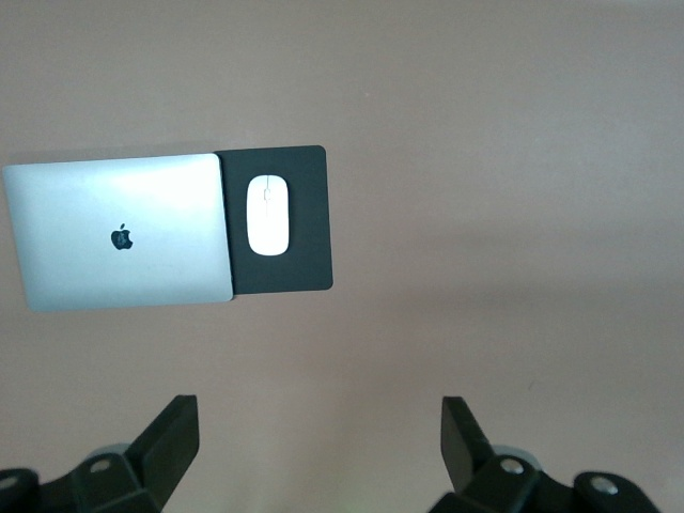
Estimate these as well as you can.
How far is the point at (379, 418) from where the picture was taken?
[a] 651 mm
[b] 161 mm
[c] 80 mm
[d] 324 mm

[a]

camera to the point at (268, 134) distance pls
[a] 578 mm
[b] 920 mm

[a]

Depth estimate for the point at (518, 131), please.
[a] 205 mm
[b] 121 mm
[c] 346 mm
[d] 585 mm

[d]

